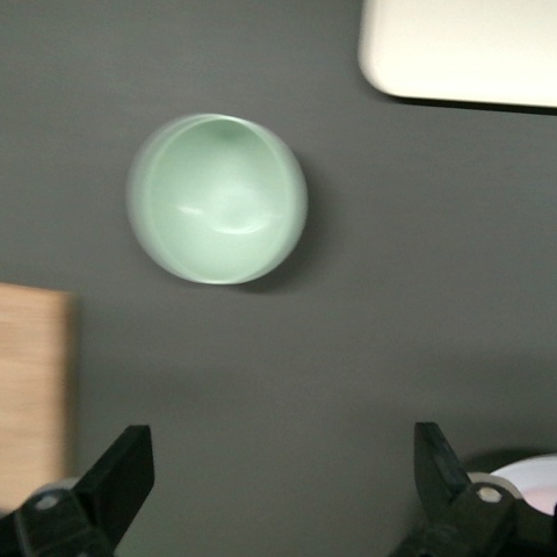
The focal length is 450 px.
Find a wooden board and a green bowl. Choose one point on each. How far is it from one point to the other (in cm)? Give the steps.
Wooden board: pixel (4, 333), depth ≈ 44.3 cm
Green bowl: pixel (218, 192), depth ≈ 41.0 cm
Offset across the image ≈ 25.8 cm
Depth offset = 44.3 - 41.0 = 3.3 cm
Distance = √(offset across the image² + depth offset²) = √(25.8² + 3.3²) = 26.0 cm
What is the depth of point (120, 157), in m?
0.422
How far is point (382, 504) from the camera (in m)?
0.434
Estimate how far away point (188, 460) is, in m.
0.451
